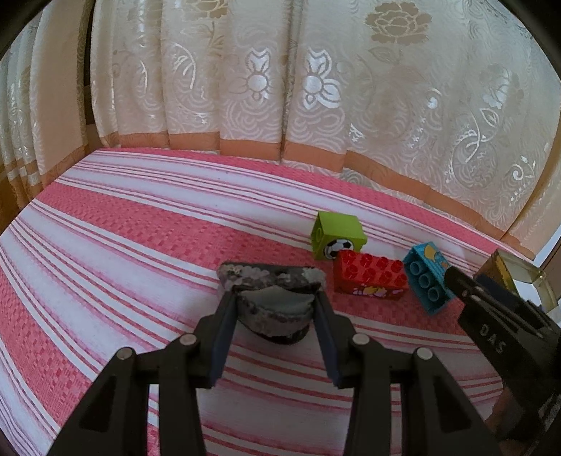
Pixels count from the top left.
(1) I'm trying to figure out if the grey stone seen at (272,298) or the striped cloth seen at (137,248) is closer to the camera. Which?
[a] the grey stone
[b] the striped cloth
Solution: [a]
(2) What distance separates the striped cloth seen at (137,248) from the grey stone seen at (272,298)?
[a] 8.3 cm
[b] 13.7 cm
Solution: [b]
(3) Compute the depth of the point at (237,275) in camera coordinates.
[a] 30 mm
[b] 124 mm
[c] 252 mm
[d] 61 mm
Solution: [b]
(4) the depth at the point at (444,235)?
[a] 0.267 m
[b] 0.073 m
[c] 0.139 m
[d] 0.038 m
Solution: [a]
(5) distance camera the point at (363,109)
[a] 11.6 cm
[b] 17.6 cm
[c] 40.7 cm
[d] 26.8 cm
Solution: [d]
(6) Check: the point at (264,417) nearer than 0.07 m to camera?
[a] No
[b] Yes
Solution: [a]
